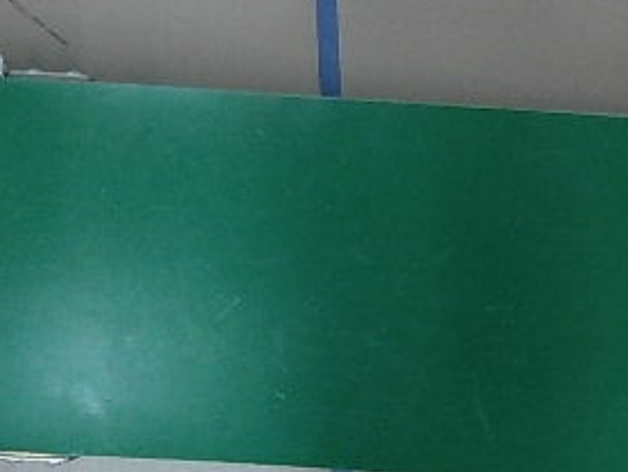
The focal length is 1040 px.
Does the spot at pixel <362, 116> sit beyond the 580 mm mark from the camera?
No.
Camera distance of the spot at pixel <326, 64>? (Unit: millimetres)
It's about 499 mm away.
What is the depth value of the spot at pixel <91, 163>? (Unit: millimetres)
428 mm.
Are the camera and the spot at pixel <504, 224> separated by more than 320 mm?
Yes.
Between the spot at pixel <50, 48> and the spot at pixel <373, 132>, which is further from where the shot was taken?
I'd go with the spot at pixel <50, 48>.
